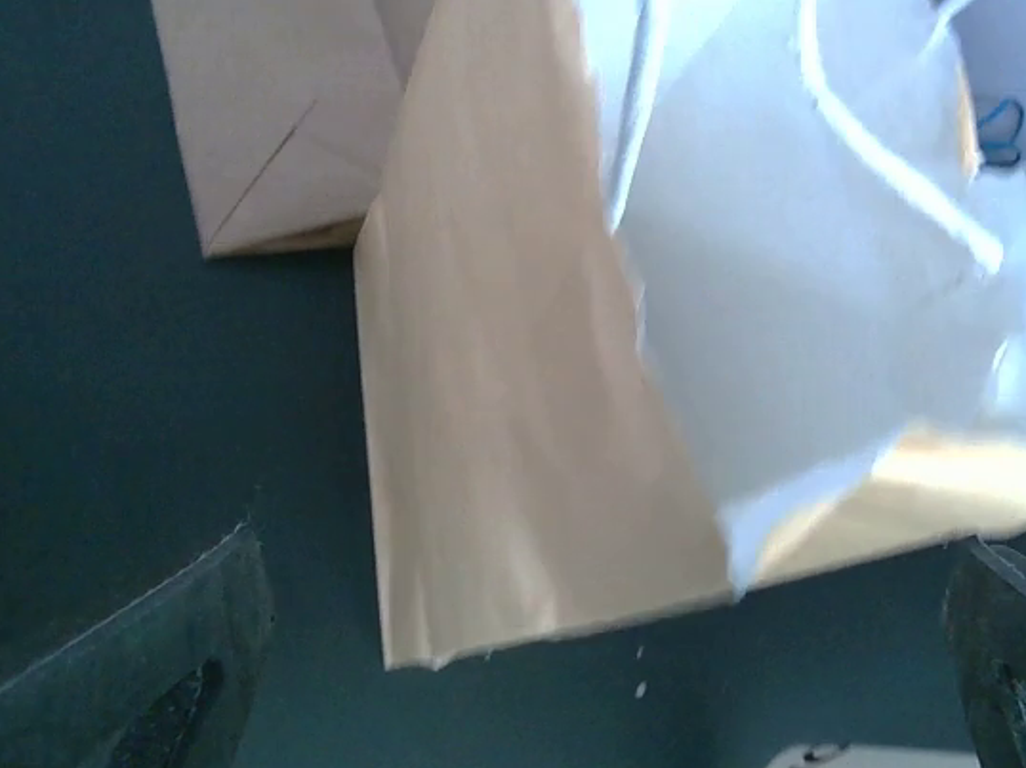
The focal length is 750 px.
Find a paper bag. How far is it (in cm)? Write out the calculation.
Location: (283, 80)
Edge pixels: (167, 77), (382, 34)
Span in the image = √((382 − 167)² + (77 − 34)²) = 219 px
Real span ≈ 11.5 cm
Depth = focal length × real span / span in the image = 750 × 11.5 / 219 = 39.4 cm
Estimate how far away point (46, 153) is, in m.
0.354
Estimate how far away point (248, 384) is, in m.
0.349
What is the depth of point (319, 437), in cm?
35.3
